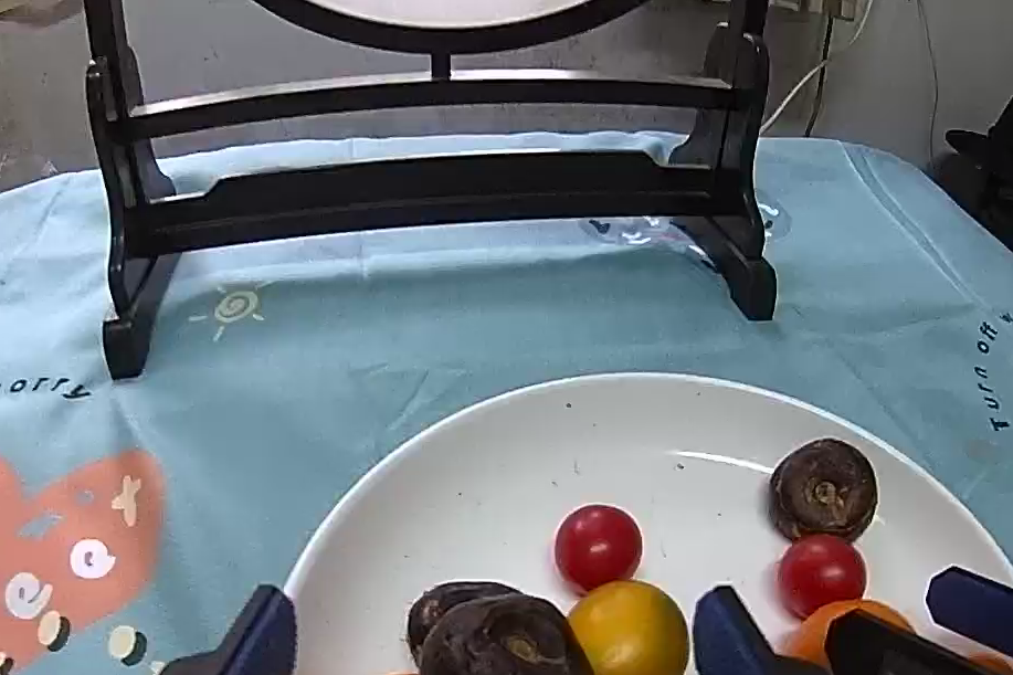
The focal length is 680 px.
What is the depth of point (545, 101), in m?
0.329
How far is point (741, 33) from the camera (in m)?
0.315
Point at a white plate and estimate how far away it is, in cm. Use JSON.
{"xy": [703, 540], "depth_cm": 23.8}
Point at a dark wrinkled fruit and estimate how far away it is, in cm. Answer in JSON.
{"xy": [506, 670], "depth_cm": 14.7}
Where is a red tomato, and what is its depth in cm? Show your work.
Location: (599, 545)
Endpoints: (555, 559), (640, 530)
Apparent size = √((640 - 555)² + (559 - 530)²) = 90 px
Actual size ≈ 2.9 cm
Distance from the camera = focal length · actual size / apparent size = 680 · 2.9 / 90 = 21.9 cm
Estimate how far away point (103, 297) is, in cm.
34.7
